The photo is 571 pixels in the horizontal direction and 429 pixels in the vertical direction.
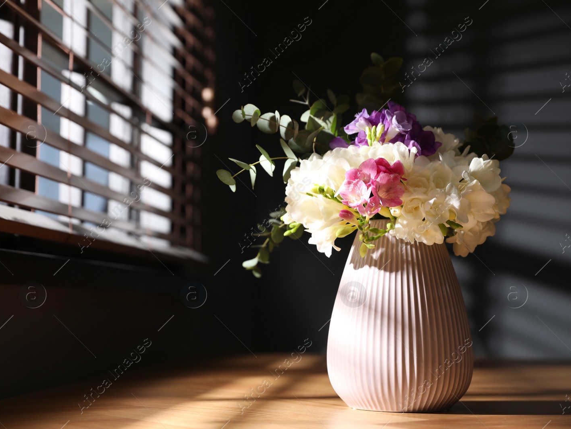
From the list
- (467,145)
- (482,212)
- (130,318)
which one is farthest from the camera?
(130,318)

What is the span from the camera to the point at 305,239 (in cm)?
191

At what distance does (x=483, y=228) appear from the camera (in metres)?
0.78

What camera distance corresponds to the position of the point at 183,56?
5.20 feet

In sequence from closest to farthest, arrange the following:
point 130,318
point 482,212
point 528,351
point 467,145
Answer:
point 482,212
point 467,145
point 130,318
point 528,351

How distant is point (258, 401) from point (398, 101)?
22.1 inches

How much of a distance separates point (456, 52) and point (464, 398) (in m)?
1.43

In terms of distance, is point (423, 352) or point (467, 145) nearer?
point (423, 352)

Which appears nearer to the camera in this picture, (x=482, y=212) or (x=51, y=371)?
(x=482, y=212)

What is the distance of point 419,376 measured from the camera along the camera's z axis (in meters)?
0.72

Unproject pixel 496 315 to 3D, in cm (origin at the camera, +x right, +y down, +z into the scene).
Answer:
(75, 36, 183)

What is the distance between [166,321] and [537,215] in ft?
4.41

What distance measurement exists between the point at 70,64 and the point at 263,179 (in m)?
1.02

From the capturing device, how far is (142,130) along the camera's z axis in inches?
51.2

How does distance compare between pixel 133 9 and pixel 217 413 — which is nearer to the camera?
pixel 217 413

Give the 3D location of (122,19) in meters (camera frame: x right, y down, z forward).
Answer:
(-0.45, -0.54, 1.39)

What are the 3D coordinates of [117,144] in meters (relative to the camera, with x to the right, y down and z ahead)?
(-0.40, -0.17, 1.20)

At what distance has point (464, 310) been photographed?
0.78 m

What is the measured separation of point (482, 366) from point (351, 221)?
2.86ft

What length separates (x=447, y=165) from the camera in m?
0.71

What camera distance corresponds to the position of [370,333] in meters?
0.74

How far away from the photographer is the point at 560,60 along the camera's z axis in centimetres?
187

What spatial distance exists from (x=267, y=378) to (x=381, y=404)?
400 millimetres
